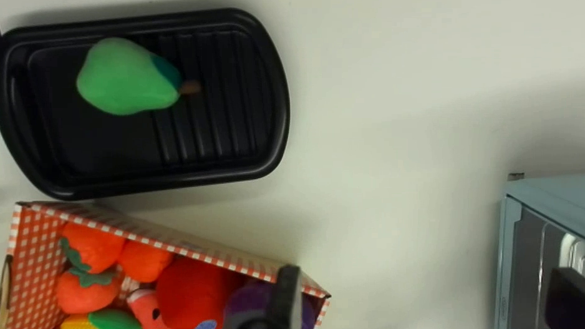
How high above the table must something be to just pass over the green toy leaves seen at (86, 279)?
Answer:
0.053 metres.
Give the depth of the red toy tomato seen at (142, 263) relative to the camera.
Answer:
0.434 metres.
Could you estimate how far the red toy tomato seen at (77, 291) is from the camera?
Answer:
0.428 metres.
